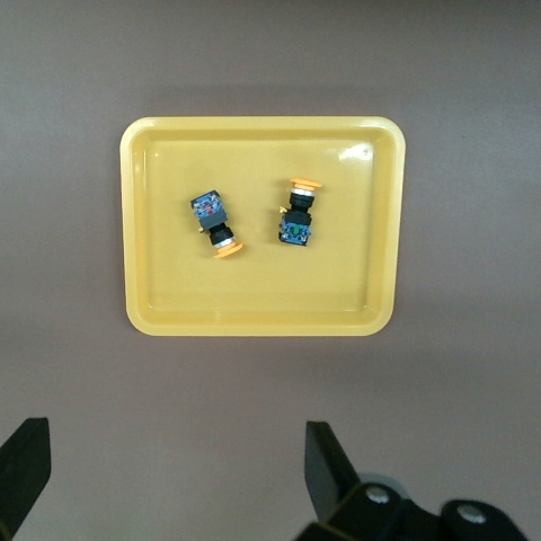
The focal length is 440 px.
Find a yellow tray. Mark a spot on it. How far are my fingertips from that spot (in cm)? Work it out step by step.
Where the fingertips would meet: at (181, 431), depth ≈ 16.4 cm
Yellow tray: at (331, 286), depth ≈ 56.1 cm
Forward = object depth − fingertip depth = 56.1 − 16.4 = 39.7 cm
Right of the fingertips ≈ 16.7 cm
Down from the fingertips ≈ -4.1 cm
Distance = √(forward² + right² + down²) = √(39.7² + 16.7² + (-4.1)²) = 43.3 cm
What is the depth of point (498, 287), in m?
0.56
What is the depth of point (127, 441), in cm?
60.5
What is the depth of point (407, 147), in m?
0.53
